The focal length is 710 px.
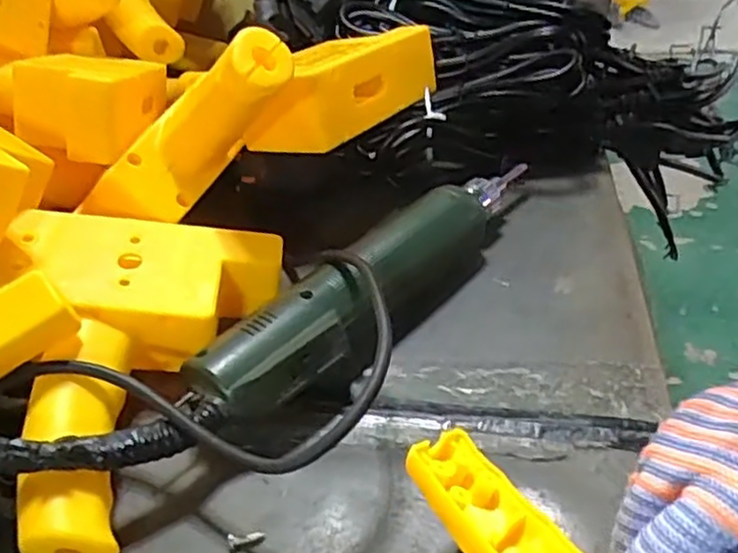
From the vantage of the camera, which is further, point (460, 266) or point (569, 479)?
point (460, 266)

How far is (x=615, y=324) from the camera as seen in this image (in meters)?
0.350

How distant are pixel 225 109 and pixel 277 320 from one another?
0.327ft

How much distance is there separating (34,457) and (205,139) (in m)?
0.168

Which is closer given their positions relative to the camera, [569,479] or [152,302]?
[569,479]

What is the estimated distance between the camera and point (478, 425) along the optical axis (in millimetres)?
300

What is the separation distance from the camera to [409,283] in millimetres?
354

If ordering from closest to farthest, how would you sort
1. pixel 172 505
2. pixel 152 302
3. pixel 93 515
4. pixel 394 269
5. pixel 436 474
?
pixel 436 474 < pixel 93 515 < pixel 172 505 < pixel 152 302 < pixel 394 269

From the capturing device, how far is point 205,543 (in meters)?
0.262

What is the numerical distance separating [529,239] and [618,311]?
75 mm

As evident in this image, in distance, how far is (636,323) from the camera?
0.351 meters

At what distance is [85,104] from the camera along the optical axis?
13.40 inches

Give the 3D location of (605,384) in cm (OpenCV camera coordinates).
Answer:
(10.6, 4.9, 31.7)

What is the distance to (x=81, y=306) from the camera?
0.298 m

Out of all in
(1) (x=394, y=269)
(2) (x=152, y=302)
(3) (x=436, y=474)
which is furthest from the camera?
(1) (x=394, y=269)

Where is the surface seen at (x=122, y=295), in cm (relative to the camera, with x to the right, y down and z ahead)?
(-10.7, 0.8, 30.6)

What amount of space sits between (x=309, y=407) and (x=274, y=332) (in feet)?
0.138

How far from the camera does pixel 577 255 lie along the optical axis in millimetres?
395

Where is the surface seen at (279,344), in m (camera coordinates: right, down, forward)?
(-0.037, 0.028, 0.293)

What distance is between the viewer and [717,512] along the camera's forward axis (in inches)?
5.50

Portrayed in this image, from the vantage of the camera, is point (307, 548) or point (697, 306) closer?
point (307, 548)

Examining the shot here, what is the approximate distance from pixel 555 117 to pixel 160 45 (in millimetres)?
266

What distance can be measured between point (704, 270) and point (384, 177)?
1.361m
